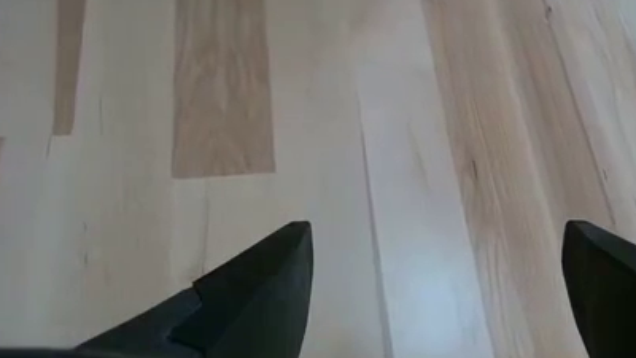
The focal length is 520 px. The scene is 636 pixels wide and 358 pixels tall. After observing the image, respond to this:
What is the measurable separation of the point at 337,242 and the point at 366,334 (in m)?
0.04

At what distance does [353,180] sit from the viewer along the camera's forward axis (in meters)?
0.25

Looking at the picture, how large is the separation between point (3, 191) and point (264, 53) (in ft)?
0.43

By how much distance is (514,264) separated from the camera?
0.23 meters

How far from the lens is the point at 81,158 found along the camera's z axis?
0.25m

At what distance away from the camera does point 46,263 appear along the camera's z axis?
0.749ft

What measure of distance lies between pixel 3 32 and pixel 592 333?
287mm

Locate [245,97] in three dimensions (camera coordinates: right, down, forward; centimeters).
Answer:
(-3.5, -4.0, 26.0)

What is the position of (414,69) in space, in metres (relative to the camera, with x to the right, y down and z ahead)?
(0.052, -0.059, 0.270)

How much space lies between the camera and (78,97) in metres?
0.26

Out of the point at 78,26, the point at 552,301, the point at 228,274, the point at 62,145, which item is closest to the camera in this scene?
the point at 228,274

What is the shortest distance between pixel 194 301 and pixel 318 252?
0.527 ft

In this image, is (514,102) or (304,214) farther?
(514,102)

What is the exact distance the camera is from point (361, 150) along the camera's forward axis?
25.1cm

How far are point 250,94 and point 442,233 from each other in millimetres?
116

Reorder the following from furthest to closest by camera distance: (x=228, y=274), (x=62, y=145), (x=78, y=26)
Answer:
(x=78, y=26) → (x=62, y=145) → (x=228, y=274)

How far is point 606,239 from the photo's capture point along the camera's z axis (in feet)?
0.29

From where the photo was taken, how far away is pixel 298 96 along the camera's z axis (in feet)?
0.86

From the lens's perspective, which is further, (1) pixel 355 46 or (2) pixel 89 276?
(1) pixel 355 46

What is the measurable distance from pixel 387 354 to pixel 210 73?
15.7 cm

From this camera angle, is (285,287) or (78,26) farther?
(78,26)

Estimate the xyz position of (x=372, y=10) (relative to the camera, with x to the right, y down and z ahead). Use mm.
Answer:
(31, -94, 283)

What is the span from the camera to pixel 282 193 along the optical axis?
242 millimetres
